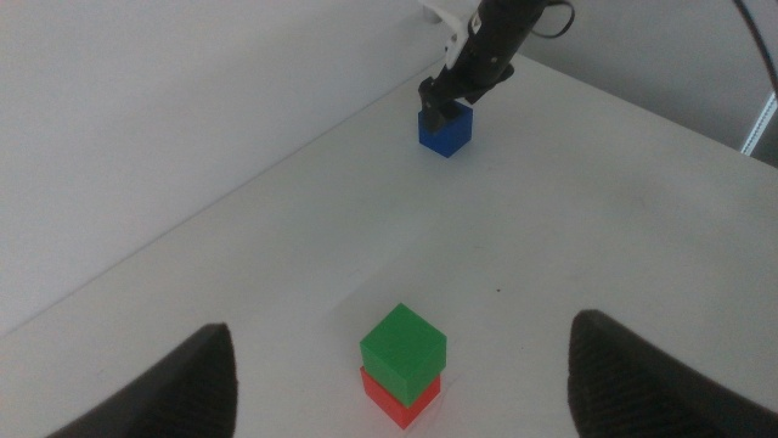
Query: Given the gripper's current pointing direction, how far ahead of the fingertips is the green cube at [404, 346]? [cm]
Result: Along the gripper's pointing direction, the green cube at [404, 346] lies ahead of the fingertips by 25.7 cm.
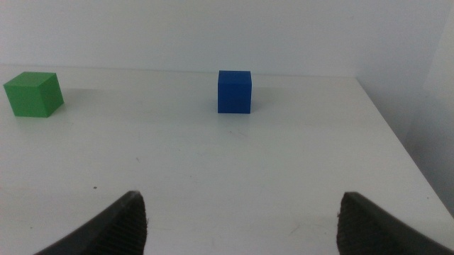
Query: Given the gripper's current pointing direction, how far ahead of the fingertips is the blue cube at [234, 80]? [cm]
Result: Along the gripper's pointing direction, the blue cube at [234, 80] lies ahead of the fingertips by 37.2 cm.
